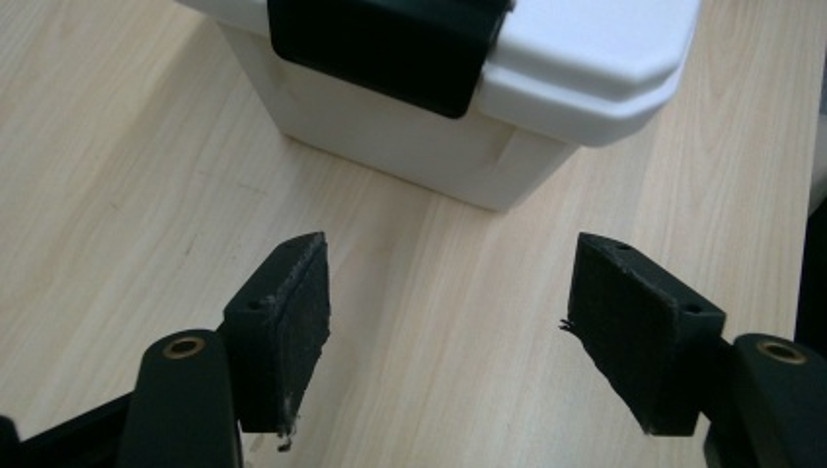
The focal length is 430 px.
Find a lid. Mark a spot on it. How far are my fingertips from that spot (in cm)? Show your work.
Where the fingertips would meet: at (449, 262), depth ≈ 11.4 cm
Lid: at (584, 63), depth ≈ 11.5 cm
Forward = object depth - fingertip depth = 11.5 - 11.4 = 0.1 cm
Right of the fingertips ≈ 3.7 cm
Down from the fingertips ≈ -5.4 cm
Distance = √(forward² + right² + down²) = √(0.1² + 3.7² + (-5.4)²) = 6.5 cm
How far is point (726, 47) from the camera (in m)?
0.296
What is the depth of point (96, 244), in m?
0.241
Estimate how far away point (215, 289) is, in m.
0.236
